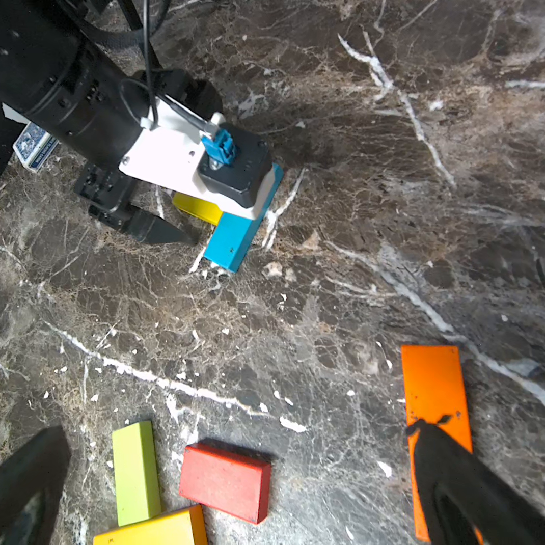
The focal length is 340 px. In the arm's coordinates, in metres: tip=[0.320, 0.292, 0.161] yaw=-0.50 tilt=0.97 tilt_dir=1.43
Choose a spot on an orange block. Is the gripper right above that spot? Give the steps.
Orange block: pixel (430, 363)
Going straight down, the gripper lands at: (343, 426)
Error right in the picture: about 0.054 m
Error up in the picture: about 0.032 m
Picture right, in the arm's axes = (cos(yaw), sin(yaw)) = (cos(-0.50), sin(-0.50)) = (0.878, -0.479)
Picture up, in the arm's axes = (-sin(yaw), cos(yaw)) = (0.479, 0.878)
Move = error right * picture right + error up * picture up = 0.054 * (0.878, -0.479) + 0.032 * (0.479, 0.878) = (0.063, 0.002) m
New position = tip + move = (0.320, 0.292) + (0.063, 0.002) = (0.383, 0.294) m
Distance to move = sqrt(0.063^2 + 0.002^2) = 0.063 m
Lined up (within 0.02 m)? 0.063 >= 0.02, so no
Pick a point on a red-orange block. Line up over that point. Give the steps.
Red-orange block: pixel (223, 480)
Going straight down, the gripper lands at: (343, 426)
Error right in the picture: about -0.079 m
Error up in the picture: about -0.031 m
Picture right, in the arm's axes = (cos(yaw), sin(yaw)) = (cos(-0.50), sin(-0.50)) = (0.878, -0.479)
Picture up, in the arm's axes = (-sin(yaw), cos(yaw)) = (0.479, 0.878)
Move = error right * picture right + error up * picture up = -0.079 * (0.878, -0.479) + (-0.031) * (0.479, 0.878) = (-0.084, 0.011) m
New position = tip + move = (0.320, 0.292) + (-0.084, 0.011) = (0.236, 0.303) m
Distance to move = sqrt((-0.084)^2 + 0.011^2) = 0.085 m
Lined up before the move (within 0.02 m)? 0.085 >= 0.02, so no
